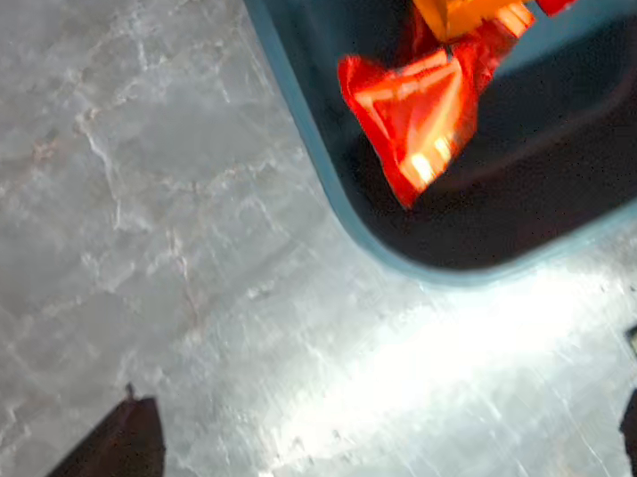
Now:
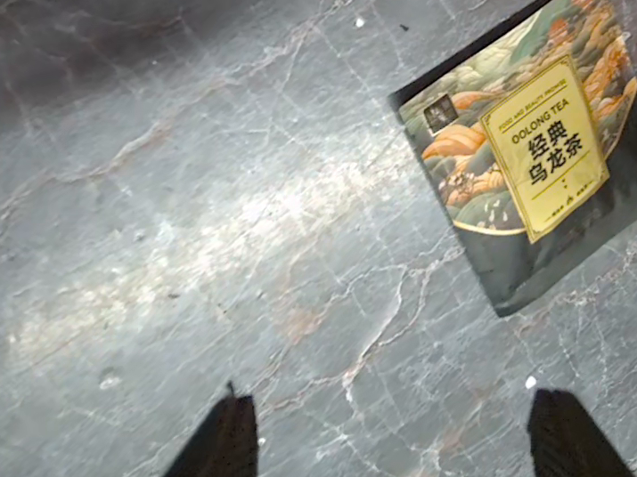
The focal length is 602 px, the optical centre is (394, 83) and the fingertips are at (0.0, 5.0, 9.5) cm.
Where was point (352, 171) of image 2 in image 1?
[602, 380]
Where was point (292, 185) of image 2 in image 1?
[566, 388]
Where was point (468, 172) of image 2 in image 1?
out of view
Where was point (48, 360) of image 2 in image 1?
out of view
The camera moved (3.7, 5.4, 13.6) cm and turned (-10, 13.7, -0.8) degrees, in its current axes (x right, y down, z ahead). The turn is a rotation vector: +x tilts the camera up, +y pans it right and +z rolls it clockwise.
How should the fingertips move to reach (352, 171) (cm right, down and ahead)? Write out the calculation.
Same point in image 1: (602, 380)
Lens distortion: small
Corrected for the turn = (602, 380) rotated by (10, -13.7, 0.8) degrees = (439, 249)
Shift in x = 439 - 352 = 87 px
Pixels from centre = 439 - 394 = 45 px
Depth = (focal length × move right - pixels from centre × move ahead) / shift = (602 × 3.7 - 45 × 13.6) / 87 = (2227.4 - 612) / 87 = 1615.4 / 87 = 18.6 cm
Right of the camera ≈ -1.3 cm
Down from the camera ≈ 2.5 cm
Offset = (right, down, depth) - fingertips = (-1.3, 2.5, 18.6) - (0.0, 5.0, 9.5) = (-1.3, -2.5, 9.1) cm
Would the fingertips close on that exact spot? no
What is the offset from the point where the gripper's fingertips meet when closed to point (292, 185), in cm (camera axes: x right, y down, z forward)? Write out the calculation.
Same point in image 1: (566, 388)
Lens distortion: small
Corrected for the turn = (566, 388) rotated by (10, -13.7, 0.8) degrees = (408, 258)
Shift in x = 408 - 292 = 116 px
Pixels from centre = 408 - 394 = 14 px
Depth = (focal length × move right - pixels from centre × move ahead) / shift = (602 × 3.7 - 14 × 13.6) / 116 = (2227.4 - 190.4) / 116 = 2037 / 116 = 17.6 cm
Right of the camera ≈ -3.0 cm
Down from the camera ≈ 2.8 cm
Offset = (right, down, depth) - fingertips = (-3.0, 2.8, 17.6) - (0.0, 5.0, 9.5) = (-3.0, -2.2, 8.1) cm
Would the fingertips close on that exact spot? no
